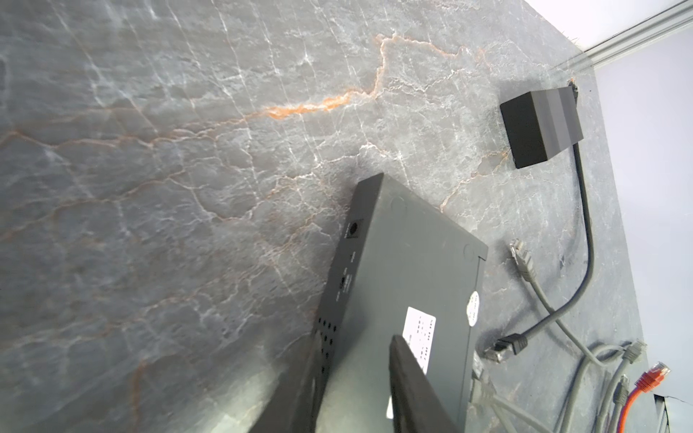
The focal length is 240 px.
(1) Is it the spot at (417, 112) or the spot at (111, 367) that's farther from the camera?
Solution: The spot at (417, 112) is further.
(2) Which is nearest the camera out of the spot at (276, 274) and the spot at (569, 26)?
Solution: The spot at (276, 274) is the nearer one.
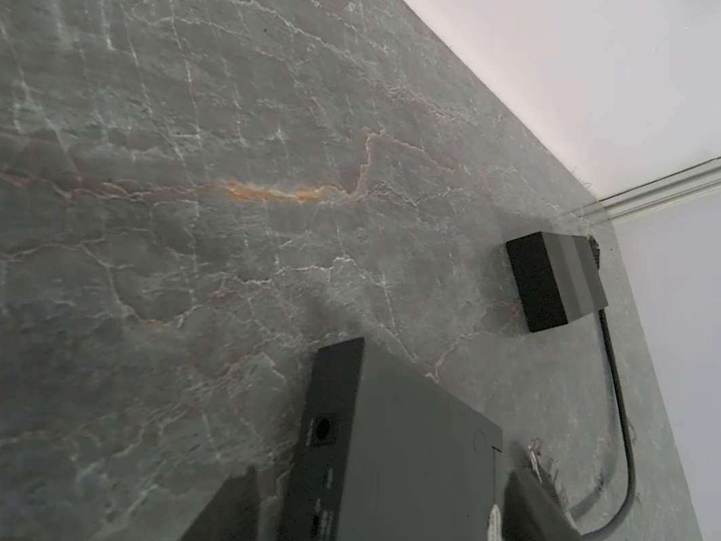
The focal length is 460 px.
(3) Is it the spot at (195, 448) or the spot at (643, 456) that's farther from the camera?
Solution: The spot at (643, 456) is further.
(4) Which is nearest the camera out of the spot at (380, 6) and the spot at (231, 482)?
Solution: The spot at (231, 482) is the nearer one.
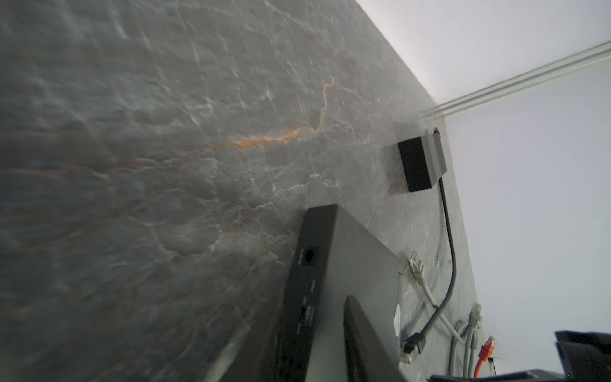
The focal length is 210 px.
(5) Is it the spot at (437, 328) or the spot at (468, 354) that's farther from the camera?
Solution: The spot at (468, 354) is further.
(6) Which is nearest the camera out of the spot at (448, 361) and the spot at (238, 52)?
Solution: The spot at (238, 52) is the nearer one.
